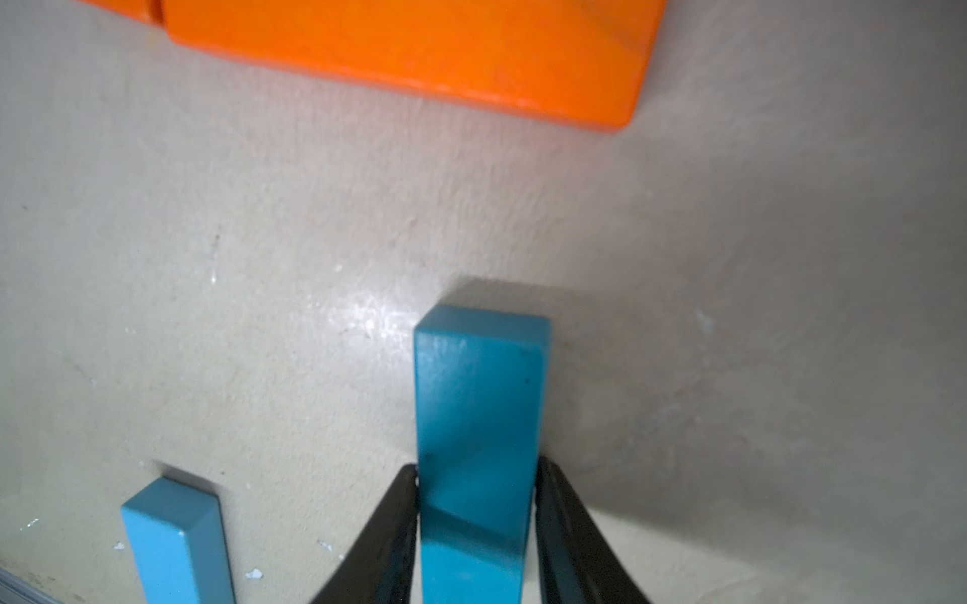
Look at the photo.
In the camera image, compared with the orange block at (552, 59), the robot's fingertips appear lower.
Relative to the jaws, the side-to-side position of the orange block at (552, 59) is 0.01 meters to the right.
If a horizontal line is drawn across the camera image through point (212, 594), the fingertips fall above it.
